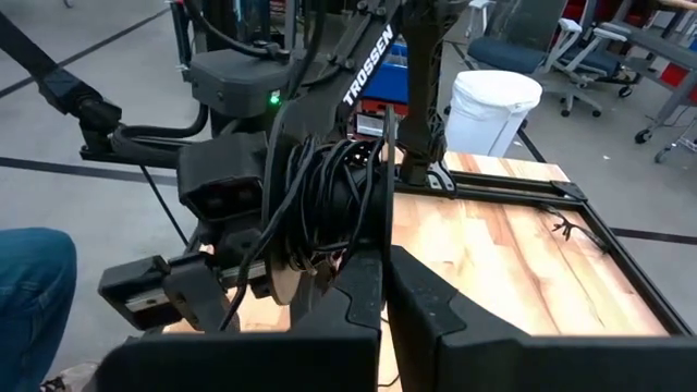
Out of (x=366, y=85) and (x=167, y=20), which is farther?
(x=167, y=20)

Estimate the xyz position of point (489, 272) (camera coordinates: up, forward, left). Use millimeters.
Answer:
(-123, 575, -228)

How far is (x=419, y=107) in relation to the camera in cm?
56.3

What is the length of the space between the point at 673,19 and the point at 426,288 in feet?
14.505

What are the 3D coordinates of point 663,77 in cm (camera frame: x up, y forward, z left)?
(101.9, 296.3, -266.6)

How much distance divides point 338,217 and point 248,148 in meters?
0.099

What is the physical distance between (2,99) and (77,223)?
4.492ft

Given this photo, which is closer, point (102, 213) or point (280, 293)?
point (280, 293)

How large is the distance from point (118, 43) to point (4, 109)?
1257 mm

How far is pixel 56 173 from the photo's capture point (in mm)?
1715

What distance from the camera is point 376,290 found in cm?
7.3

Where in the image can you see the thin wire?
[361, 222]

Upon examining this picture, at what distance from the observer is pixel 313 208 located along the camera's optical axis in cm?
12.8

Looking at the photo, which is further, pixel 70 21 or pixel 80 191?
pixel 70 21

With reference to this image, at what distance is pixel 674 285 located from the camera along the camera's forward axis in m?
1.709

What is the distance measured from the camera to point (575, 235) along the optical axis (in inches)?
26.61

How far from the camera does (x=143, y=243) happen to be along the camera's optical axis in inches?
57.74

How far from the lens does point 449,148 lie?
1.966 meters
